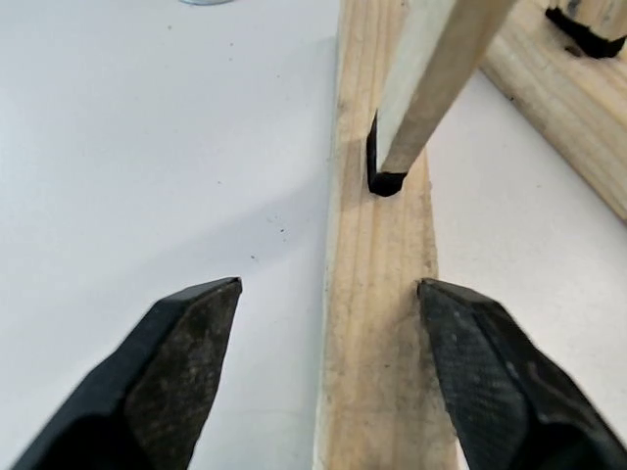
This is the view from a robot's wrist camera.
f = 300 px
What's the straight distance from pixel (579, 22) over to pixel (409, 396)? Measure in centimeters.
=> 16.9cm
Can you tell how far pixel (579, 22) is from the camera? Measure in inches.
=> 4.9in
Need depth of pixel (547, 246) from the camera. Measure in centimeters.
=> 12.0cm
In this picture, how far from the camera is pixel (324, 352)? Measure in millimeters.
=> 86mm
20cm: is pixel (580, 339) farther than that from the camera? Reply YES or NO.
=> NO
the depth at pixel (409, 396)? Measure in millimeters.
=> 83mm
